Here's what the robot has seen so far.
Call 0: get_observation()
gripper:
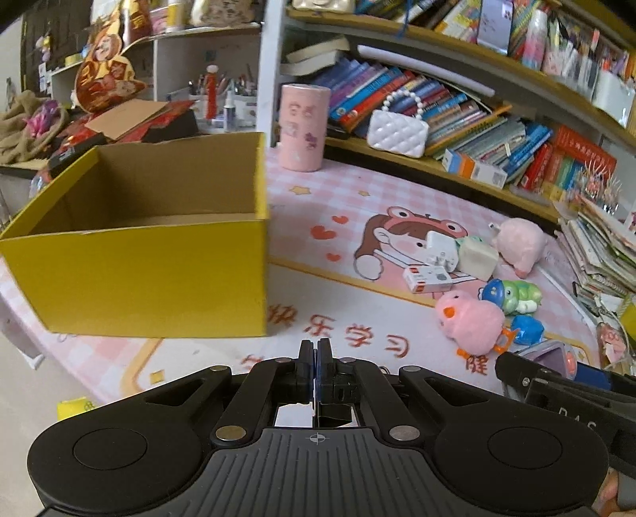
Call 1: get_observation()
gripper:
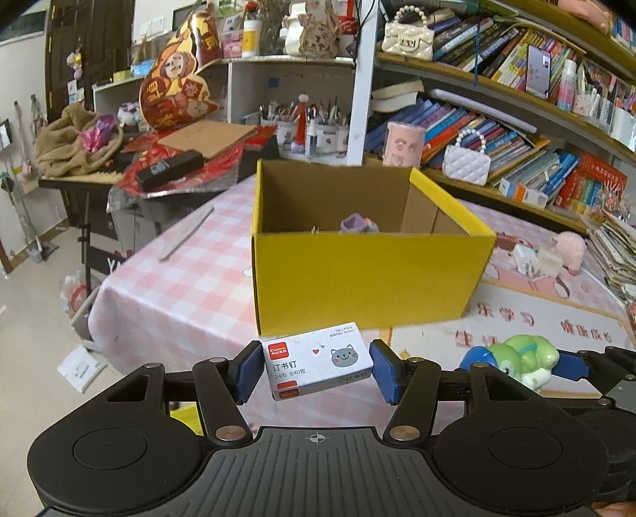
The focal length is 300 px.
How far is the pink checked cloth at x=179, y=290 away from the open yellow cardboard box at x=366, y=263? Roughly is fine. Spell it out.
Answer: Twenty-three centimetres
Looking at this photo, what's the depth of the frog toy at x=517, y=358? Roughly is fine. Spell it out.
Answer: Sixteen centimetres
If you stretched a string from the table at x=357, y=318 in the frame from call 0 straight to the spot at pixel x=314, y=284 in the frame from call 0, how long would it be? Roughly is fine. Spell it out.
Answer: Six centimetres
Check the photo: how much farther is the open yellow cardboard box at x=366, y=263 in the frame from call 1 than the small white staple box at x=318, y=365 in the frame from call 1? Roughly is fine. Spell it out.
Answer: Eleven centimetres
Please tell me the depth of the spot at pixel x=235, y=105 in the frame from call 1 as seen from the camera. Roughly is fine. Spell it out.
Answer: Eighty-one centimetres
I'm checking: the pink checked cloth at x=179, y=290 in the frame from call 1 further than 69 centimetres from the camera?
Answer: No
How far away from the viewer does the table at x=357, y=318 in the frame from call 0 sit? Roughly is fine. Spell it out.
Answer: Twenty-nine centimetres
